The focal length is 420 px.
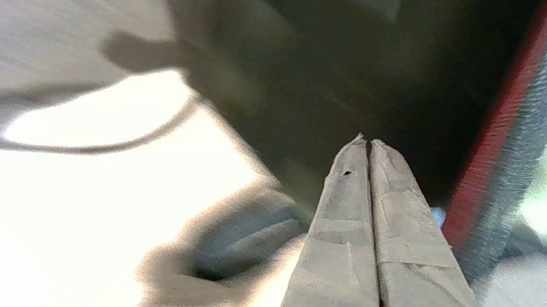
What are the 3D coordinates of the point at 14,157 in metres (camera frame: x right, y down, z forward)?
(-0.146, 0.003, 0.261)

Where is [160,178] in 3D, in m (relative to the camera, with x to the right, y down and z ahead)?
(-0.079, 0.018, 0.315)

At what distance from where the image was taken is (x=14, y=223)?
28.1 centimetres

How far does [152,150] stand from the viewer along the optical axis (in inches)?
11.85

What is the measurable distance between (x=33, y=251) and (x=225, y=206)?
13.4 cm

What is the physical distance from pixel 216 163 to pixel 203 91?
2.42 inches

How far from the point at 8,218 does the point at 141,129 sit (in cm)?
9.5

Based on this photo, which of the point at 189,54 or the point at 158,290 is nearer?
the point at 189,54

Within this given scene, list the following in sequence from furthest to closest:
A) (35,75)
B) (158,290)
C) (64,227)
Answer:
(158,290)
(64,227)
(35,75)

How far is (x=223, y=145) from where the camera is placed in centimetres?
32.8

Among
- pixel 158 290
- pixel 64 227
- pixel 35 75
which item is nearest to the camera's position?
pixel 35 75

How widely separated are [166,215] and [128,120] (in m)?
0.087

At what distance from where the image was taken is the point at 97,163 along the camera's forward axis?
0.942ft

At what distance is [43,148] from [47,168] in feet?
0.045

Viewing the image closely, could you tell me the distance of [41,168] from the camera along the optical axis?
0.271m

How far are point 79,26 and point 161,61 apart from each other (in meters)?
0.047

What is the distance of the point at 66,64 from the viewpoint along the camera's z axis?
249mm

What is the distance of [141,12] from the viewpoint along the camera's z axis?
0.836ft

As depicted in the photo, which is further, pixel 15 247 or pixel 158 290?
pixel 158 290

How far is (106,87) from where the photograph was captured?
10.48 inches

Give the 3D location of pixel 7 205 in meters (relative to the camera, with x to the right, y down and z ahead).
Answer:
(-0.157, 0.032, 0.273)

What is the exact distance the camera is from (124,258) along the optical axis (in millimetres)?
335

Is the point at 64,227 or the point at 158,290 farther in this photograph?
the point at 158,290
